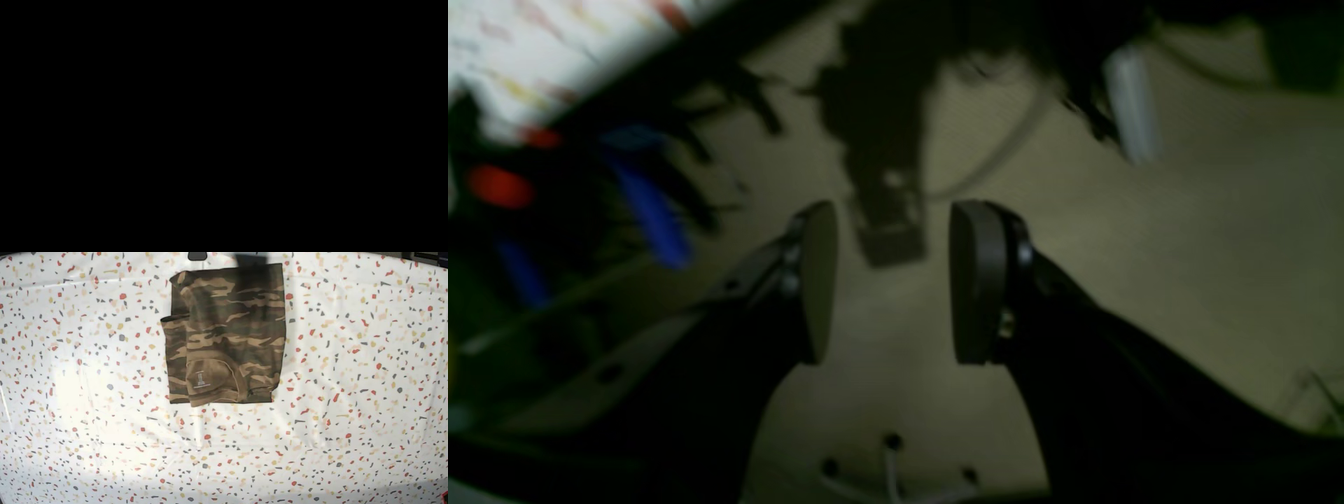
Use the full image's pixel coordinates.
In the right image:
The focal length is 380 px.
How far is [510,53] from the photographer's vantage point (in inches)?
7.16

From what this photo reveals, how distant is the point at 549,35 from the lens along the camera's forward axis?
174 millimetres

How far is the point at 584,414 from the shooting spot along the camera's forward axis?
0.162 feet

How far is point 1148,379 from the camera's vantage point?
2.24 inches
